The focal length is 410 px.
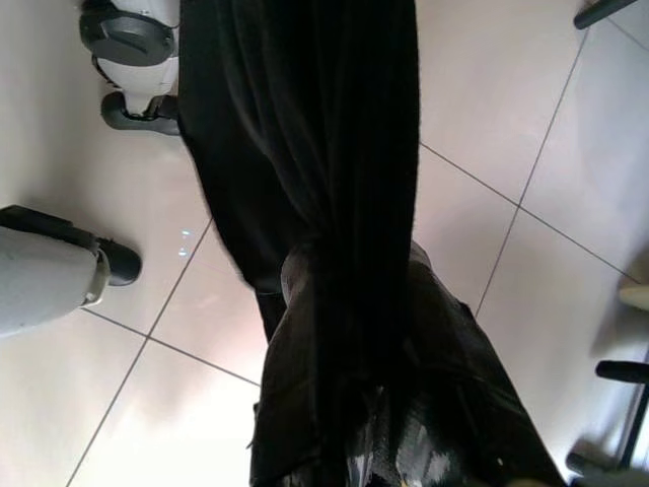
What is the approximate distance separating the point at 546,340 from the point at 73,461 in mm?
943

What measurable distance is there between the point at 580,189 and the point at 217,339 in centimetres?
83.2

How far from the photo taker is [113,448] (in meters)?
0.690

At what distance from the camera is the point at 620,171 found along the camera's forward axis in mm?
899

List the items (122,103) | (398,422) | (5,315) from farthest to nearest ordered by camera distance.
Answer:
1. (122,103)
2. (5,315)
3. (398,422)

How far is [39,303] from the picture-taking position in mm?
315

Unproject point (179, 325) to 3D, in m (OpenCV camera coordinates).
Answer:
(-0.246, 0.156, 0.705)

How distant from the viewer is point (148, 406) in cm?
70.2

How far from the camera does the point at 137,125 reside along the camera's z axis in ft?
2.261

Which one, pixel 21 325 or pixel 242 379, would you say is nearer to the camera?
pixel 21 325

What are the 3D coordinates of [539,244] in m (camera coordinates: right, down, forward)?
(0.478, 0.016, 0.862)

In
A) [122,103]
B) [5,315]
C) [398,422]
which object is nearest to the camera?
[398,422]

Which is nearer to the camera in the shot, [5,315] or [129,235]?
[5,315]

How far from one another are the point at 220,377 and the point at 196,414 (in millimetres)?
74

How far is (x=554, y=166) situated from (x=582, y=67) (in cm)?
24.0

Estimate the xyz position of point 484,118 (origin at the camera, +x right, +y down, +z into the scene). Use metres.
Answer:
(0.347, -0.249, 0.839)

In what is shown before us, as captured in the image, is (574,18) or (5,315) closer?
(5,315)

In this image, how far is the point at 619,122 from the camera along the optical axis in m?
0.901

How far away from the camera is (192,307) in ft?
2.351

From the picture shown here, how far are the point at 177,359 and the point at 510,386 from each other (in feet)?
2.373

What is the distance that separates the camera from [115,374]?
69.2 centimetres

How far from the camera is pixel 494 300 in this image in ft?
2.753

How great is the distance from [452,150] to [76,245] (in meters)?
0.696
